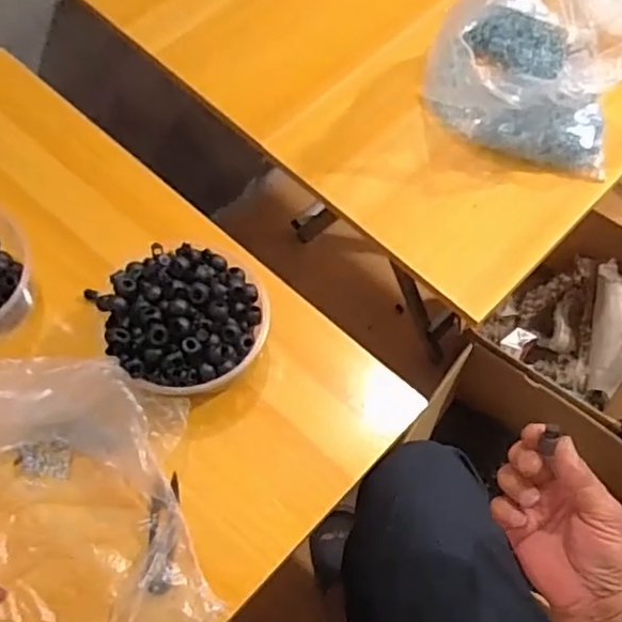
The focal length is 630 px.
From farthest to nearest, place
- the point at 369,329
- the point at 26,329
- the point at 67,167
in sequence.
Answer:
1. the point at 369,329
2. the point at 67,167
3. the point at 26,329

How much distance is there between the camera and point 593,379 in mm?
977

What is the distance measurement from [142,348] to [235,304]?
0.088m

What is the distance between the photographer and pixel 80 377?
1.814 feet

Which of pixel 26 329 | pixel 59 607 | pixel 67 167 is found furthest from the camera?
pixel 67 167

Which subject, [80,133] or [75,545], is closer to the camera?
[75,545]

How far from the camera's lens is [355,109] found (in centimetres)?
76.4

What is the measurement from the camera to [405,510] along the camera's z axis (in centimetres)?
52.4

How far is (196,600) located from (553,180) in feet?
1.830

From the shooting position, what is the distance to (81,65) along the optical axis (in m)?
0.927

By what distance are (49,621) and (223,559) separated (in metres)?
0.147

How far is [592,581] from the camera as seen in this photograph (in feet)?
1.214

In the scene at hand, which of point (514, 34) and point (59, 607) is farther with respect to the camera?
point (514, 34)

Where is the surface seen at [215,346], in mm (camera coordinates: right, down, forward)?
(-77, 37, 561)

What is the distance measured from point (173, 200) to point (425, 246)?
0.256 meters

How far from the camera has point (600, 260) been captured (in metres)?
1.005

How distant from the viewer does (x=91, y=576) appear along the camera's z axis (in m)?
0.528

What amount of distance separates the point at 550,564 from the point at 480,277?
0.328 meters

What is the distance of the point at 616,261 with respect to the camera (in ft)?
3.193

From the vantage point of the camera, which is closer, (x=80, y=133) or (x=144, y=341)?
(x=144, y=341)

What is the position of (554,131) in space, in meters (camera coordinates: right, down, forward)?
(0.262, -0.181, 0.695)

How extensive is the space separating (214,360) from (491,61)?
489 millimetres

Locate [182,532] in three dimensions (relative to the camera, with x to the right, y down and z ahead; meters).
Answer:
(-0.107, 0.189, 0.522)
